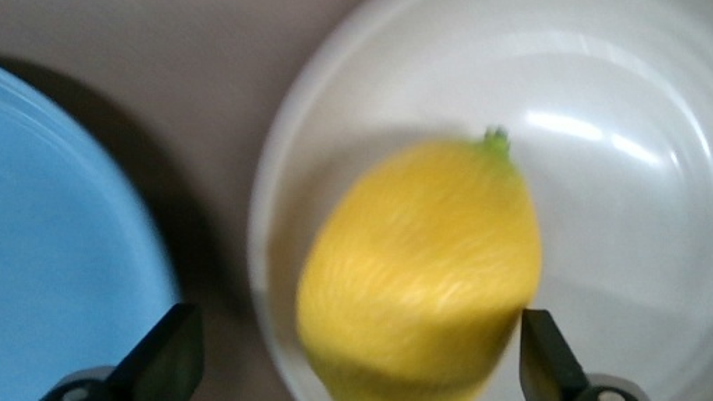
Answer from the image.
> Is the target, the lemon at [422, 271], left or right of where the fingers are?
right
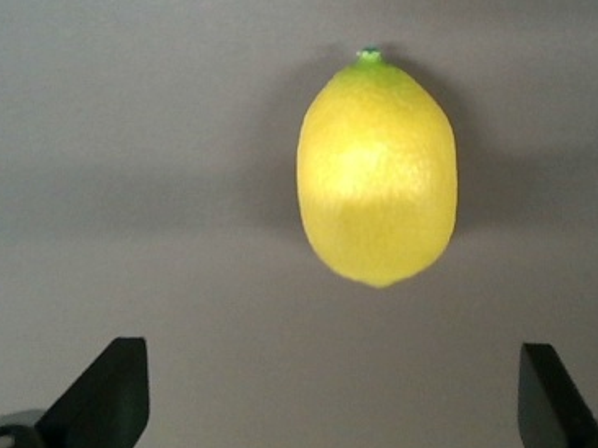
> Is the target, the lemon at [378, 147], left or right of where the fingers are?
right
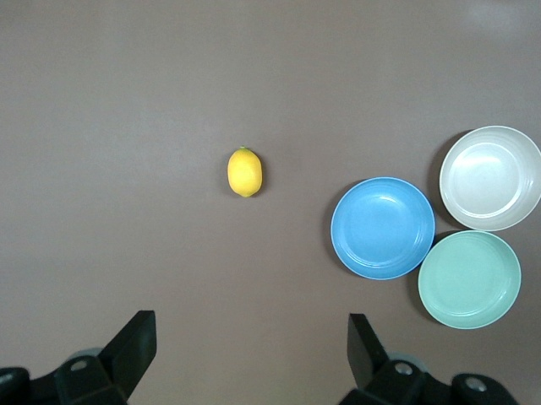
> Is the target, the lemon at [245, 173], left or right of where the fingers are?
left
